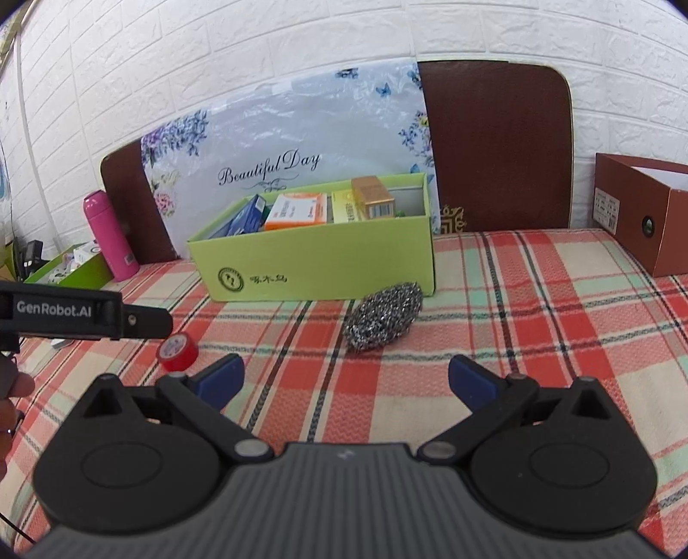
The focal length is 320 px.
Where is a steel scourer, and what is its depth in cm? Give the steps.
Pixel: (384, 314)
Edge pixels: (343, 334), (423, 300)
Apparent size = sqrt((423 - 343)^2 + (334 - 300)^2) = 87 px
Real size ≈ 7.4 cm
Distance = focal length * real size / apparent size = 320 * 7.4 / 87 = 27.2 cm
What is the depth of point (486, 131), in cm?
35.9
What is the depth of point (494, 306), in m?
0.29
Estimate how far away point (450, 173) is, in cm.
40.0
